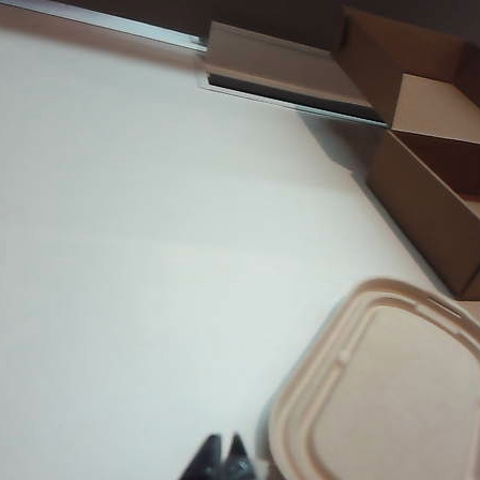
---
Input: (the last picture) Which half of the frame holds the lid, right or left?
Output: Right.
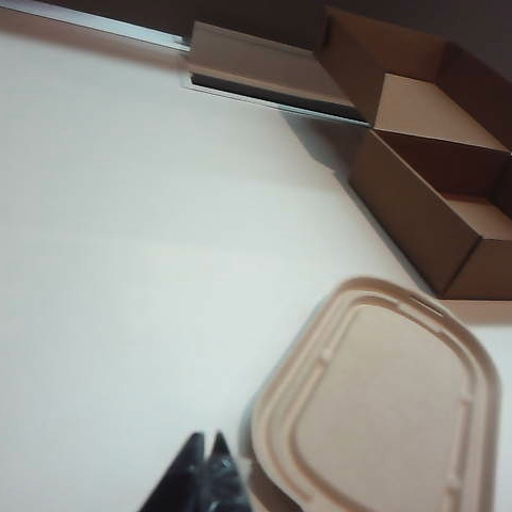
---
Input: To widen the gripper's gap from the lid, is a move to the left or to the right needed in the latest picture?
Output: Left.
